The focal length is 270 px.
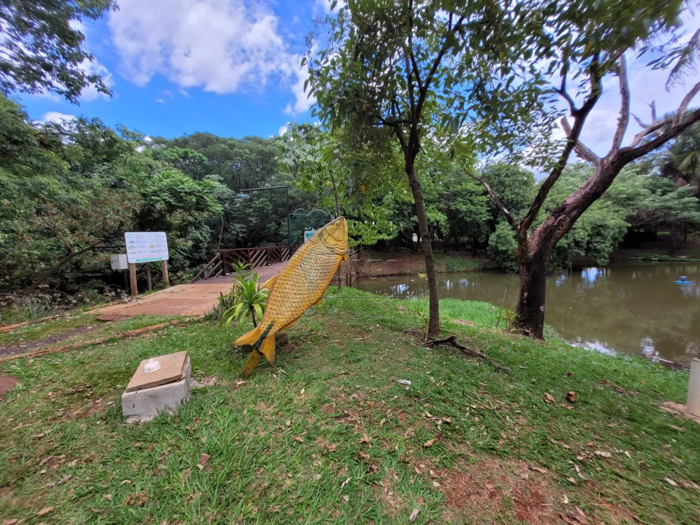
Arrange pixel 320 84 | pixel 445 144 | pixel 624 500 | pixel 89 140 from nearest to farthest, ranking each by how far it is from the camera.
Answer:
pixel 624 500 < pixel 320 84 < pixel 445 144 < pixel 89 140

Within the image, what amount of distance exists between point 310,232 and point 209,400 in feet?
15.2

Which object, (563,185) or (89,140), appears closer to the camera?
(89,140)

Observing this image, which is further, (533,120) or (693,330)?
(693,330)

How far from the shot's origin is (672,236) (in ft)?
68.1

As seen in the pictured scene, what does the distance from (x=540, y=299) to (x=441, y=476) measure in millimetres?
4223

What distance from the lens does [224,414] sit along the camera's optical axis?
1878mm

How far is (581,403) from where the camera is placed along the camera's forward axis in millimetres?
2143

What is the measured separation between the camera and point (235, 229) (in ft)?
51.6

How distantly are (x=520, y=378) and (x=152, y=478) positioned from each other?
111 inches

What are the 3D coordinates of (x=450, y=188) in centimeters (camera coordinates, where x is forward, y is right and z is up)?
(1644, 614, 453)

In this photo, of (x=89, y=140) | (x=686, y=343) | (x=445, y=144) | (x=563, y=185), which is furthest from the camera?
(x=563, y=185)

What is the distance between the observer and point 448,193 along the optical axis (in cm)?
1688

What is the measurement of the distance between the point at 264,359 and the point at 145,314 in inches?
132

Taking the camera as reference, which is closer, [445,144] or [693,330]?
[445,144]

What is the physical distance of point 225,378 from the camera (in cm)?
235

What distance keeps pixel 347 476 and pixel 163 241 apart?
764cm

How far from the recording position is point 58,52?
4.42 m

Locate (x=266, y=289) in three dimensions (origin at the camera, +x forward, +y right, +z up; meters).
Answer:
(3.05, -0.95, -0.31)

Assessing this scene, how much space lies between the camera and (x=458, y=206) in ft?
53.6

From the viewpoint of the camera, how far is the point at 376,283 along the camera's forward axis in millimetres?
15039

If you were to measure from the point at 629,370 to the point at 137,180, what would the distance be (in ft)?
37.6

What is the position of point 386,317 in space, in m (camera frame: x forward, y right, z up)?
(4.40, 0.60, -0.90)
